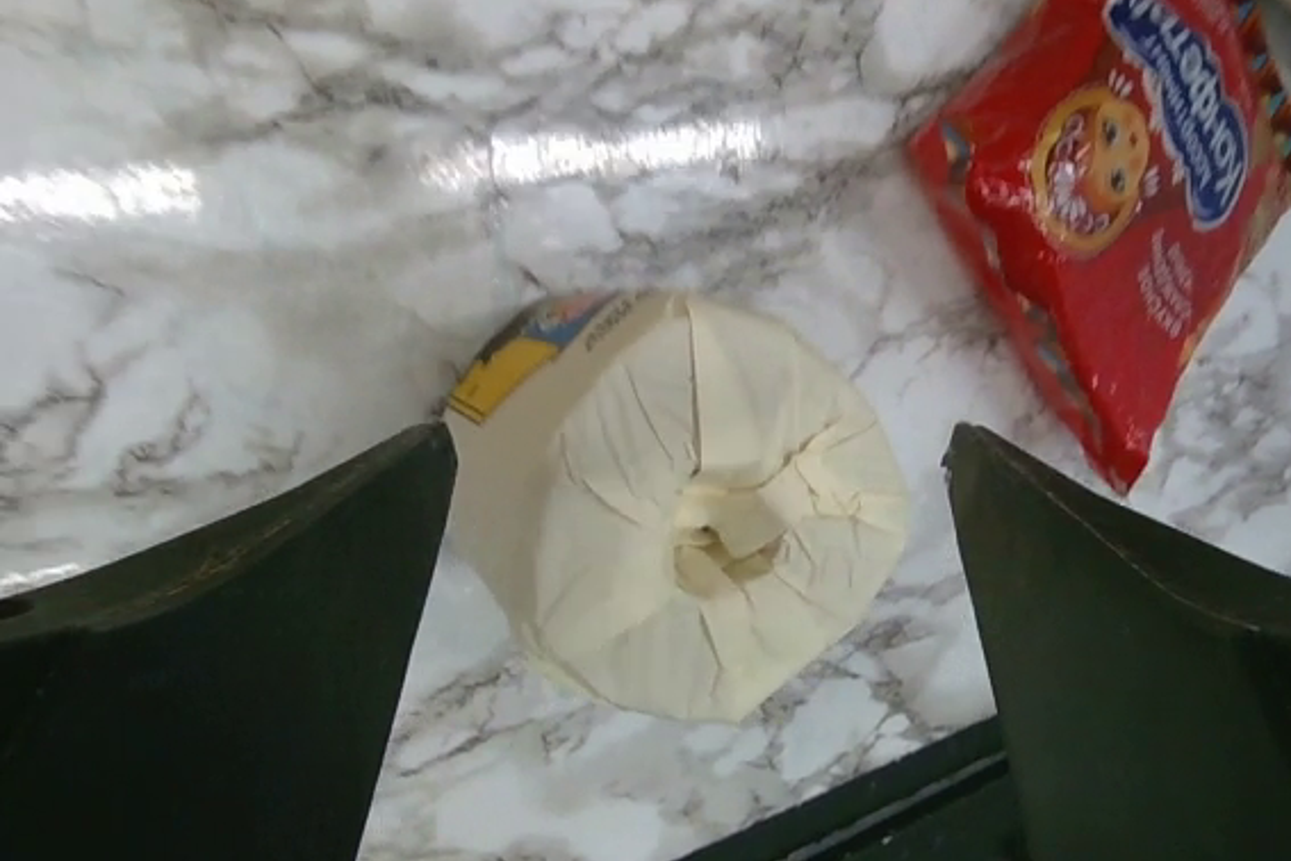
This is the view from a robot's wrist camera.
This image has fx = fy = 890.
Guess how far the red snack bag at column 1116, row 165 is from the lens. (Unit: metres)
Approx. 0.362 metres

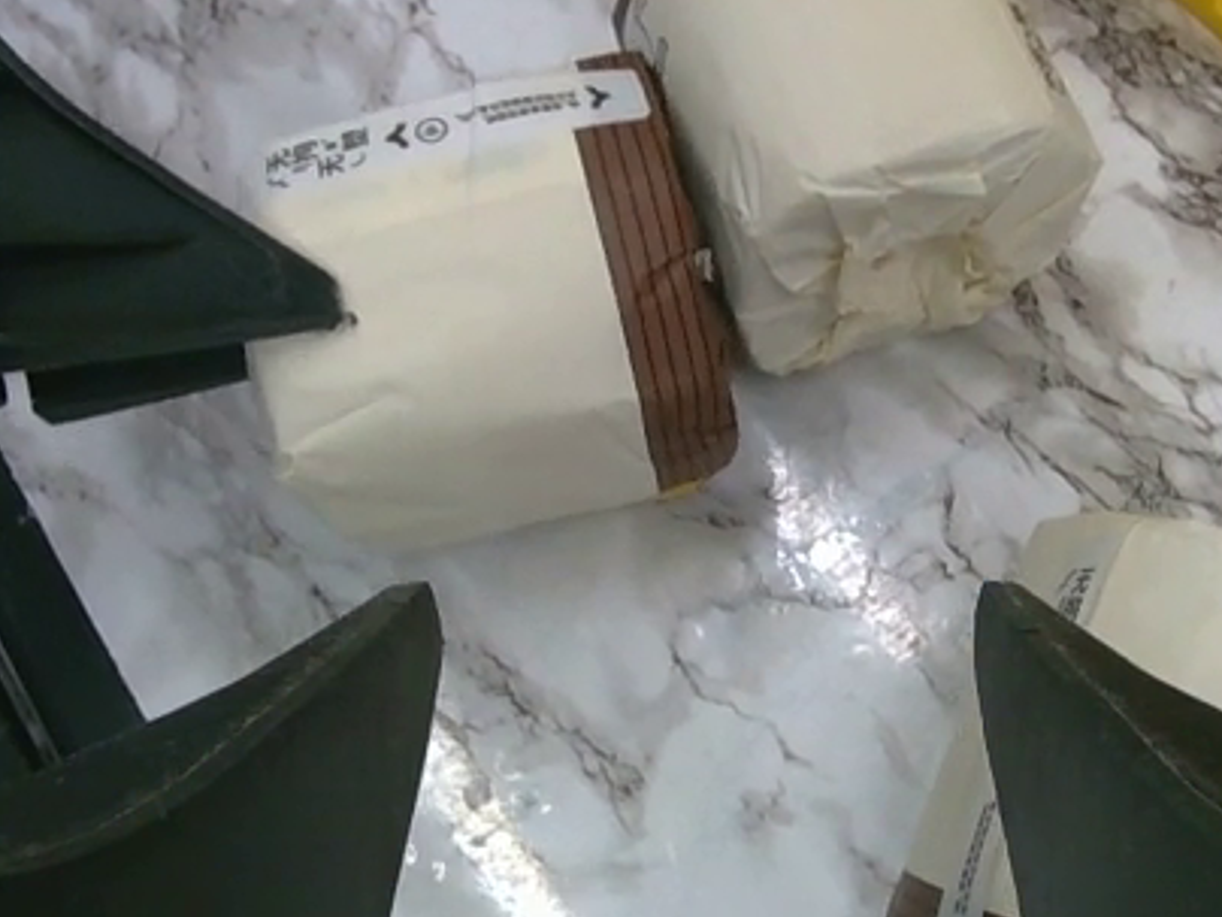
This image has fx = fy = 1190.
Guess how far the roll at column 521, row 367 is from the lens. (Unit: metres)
Approx. 0.284 metres

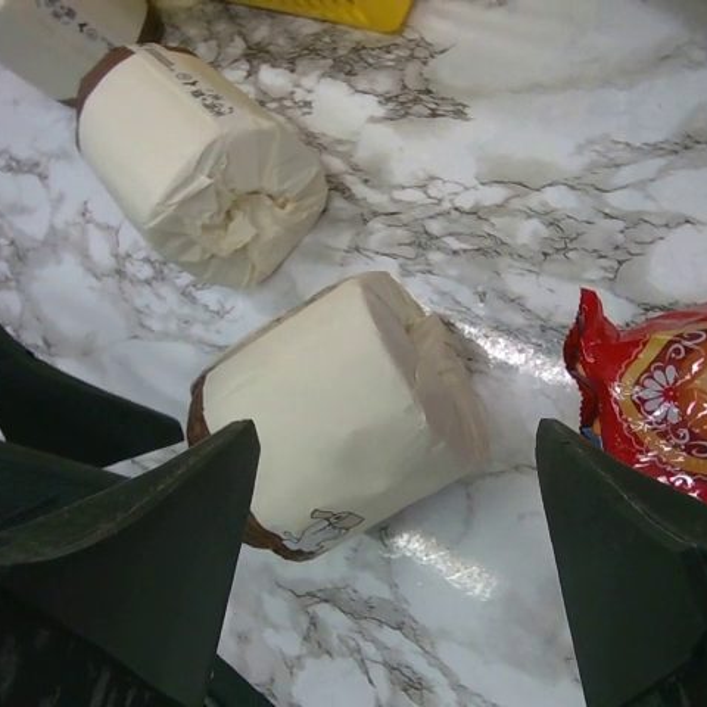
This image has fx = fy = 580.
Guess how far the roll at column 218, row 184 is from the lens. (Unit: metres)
Approx. 0.310 metres

